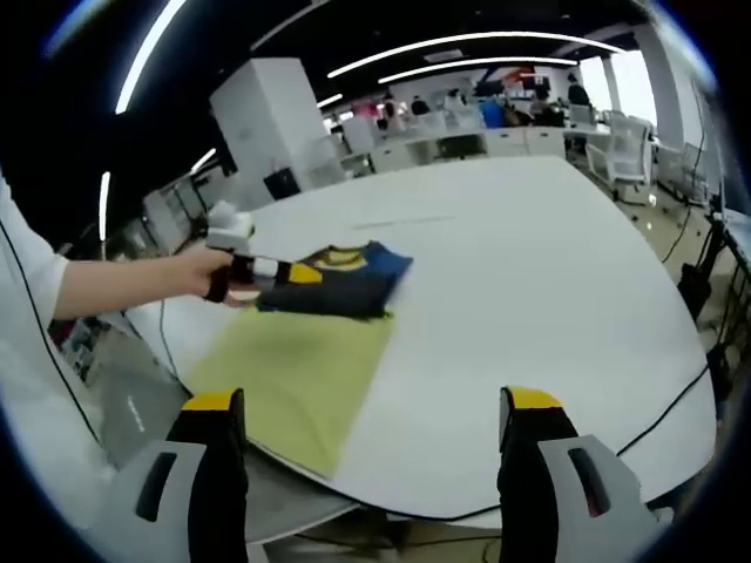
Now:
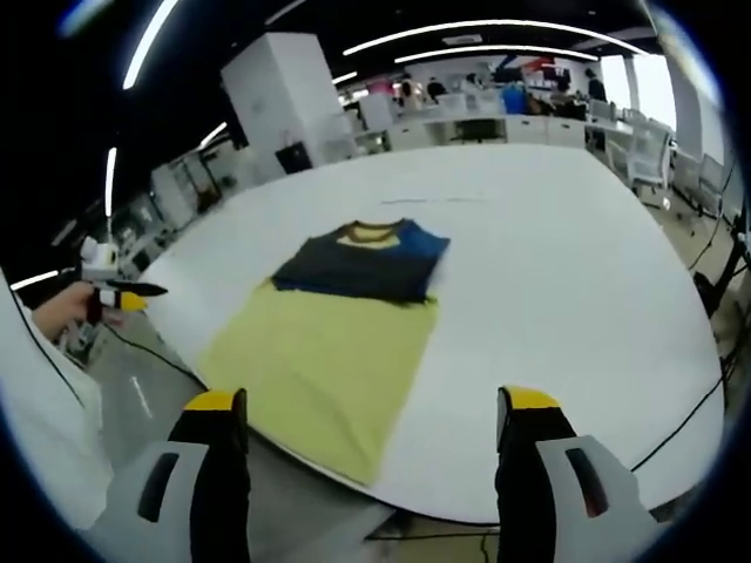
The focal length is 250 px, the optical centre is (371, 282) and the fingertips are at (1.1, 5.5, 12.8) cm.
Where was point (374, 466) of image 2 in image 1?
[333, 461]
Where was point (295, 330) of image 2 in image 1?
[273, 345]
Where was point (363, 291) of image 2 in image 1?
[330, 309]
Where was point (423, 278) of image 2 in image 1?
[382, 295]
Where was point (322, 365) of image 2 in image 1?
[294, 375]
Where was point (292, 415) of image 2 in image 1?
[269, 419]
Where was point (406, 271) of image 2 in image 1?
[368, 290]
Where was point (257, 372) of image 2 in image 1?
[241, 383]
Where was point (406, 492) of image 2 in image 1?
[362, 484]
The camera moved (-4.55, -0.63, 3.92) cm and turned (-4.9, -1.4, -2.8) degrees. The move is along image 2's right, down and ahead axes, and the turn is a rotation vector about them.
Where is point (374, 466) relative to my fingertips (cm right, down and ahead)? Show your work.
In image 1: (333, 461)
Lens distortion: too large to triangulate
Estimated depth: about 18.9 cm
Right of the camera: about 0.3 cm
Down from the camera: about 17.4 cm
From the fingertips = (right, down, depth) - fingertips = (0.3, 17.4, 18.9) - (1.1, 5.5, 12.8) = (-0.8, 11.9, 6.1) cm
Would the fingertips close on that exact spot? no
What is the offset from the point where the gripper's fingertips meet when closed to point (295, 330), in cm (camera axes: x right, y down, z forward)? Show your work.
In image 1: (273, 345)
Lens distortion: too large to triangulate
Estimated depth: about 36.2 cm
Right of the camera: about -11.6 cm
Down from the camera: about 7.2 cm
From the fingertips = (right, down, depth) - fingertips = (-11.6, 7.2, 36.2) - (1.1, 5.5, 12.8) = (-12.7, 1.7, 23.4) cm
Would the fingertips close on that exact spot? no
